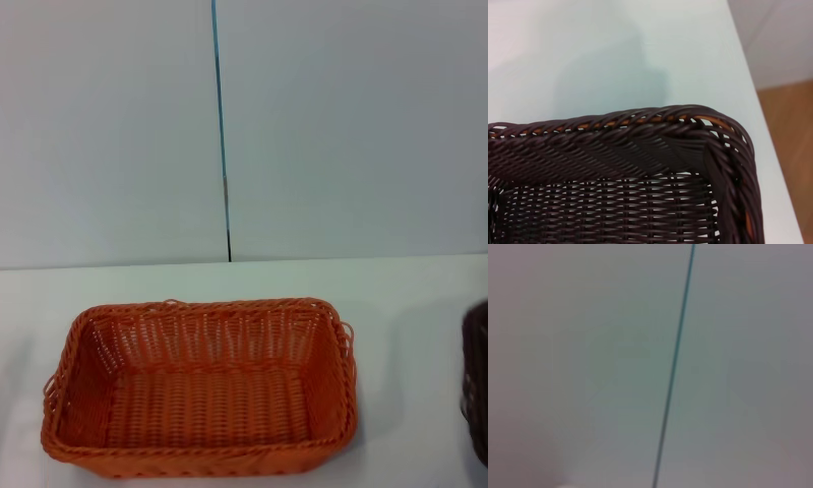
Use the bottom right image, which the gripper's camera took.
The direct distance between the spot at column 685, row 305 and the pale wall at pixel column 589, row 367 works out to 174 mm.
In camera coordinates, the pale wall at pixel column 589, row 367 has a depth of 475 mm.
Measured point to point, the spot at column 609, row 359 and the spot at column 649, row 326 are 81 mm apart.
